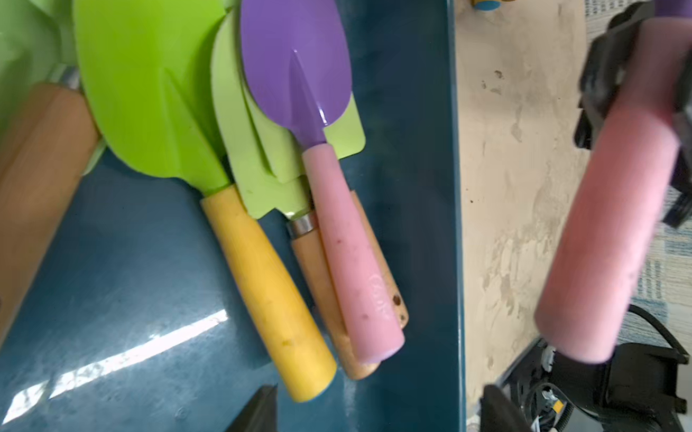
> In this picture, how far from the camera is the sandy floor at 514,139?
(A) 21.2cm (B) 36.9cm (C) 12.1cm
(B)
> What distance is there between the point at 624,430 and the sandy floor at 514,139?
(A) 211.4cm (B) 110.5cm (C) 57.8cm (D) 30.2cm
(D)
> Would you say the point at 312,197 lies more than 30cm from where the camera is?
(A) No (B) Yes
(A)
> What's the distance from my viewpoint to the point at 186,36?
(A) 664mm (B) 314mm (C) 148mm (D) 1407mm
(C)
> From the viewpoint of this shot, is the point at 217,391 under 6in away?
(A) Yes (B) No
(B)
